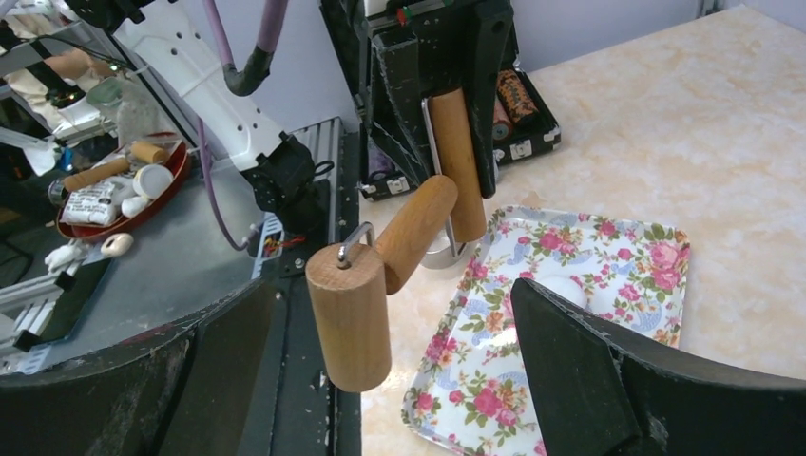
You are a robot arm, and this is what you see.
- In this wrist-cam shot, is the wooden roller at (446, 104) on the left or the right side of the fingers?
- Right
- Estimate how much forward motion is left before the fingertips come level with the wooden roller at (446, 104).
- 135 mm
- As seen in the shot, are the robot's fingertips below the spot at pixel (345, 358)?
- No
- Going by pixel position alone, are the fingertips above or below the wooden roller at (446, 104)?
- Below
